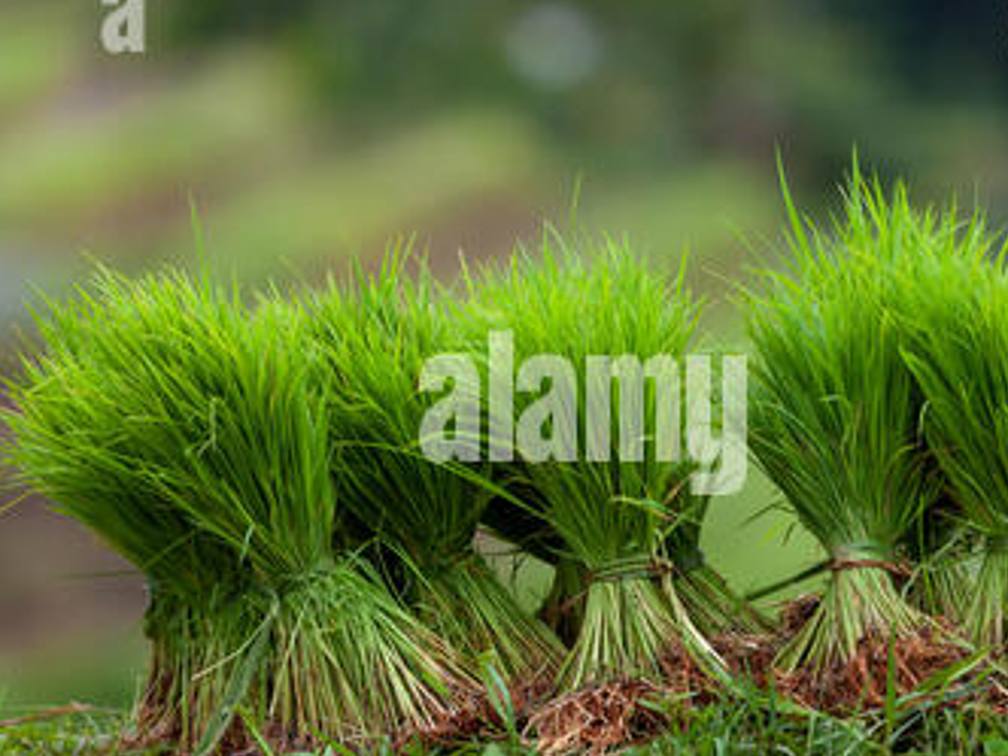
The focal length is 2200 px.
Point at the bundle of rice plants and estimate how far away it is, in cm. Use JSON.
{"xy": [217, 508], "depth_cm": 119.8}
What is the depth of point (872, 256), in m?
1.235
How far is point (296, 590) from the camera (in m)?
1.212
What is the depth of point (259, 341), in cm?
120.2
